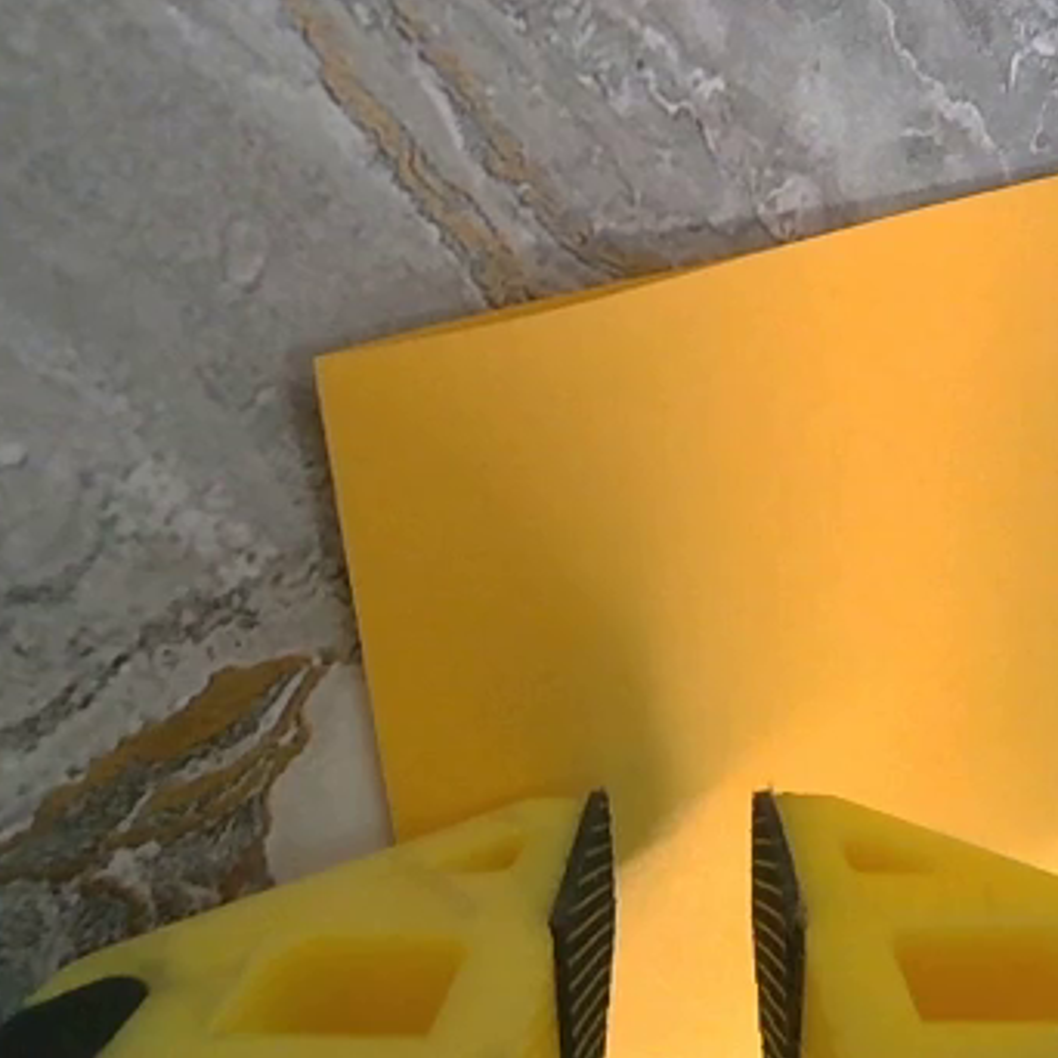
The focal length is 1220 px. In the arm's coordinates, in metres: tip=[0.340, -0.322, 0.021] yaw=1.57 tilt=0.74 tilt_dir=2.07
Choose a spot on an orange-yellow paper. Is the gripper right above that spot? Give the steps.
Orange-yellow paper: pixel (787, 518)
Going straight down, the gripper lands at: (633, 833)
Error right in the picture ≈ 0.016 m
Error up in the picture ≈ 0.024 m
Picture right, in the arm's axes = (cos(yaw), sin(yaw)) = (cos(1.57), sin(1.57)) = (0.001, 1.000)
Picture up, in the arm's axes = (-sin(yaw), cos(yaw)) = (-1.000, 0.001)
Move = error right × picture right + error up × picture up = 0.016 × (0.001, 1.000) + 0.024 × (-1.000, 0.001) = (-0.024, 0.016) m
New position = tip + move = (0.340, -0.322) + (-0.024, 0.016) = (0.316, -0.306) m
Length of the move = √((-0.024)² + 0.016²) = 0.029 m
Lined up (within 0.02 m)? 0.029 ≥ 0.02, so no
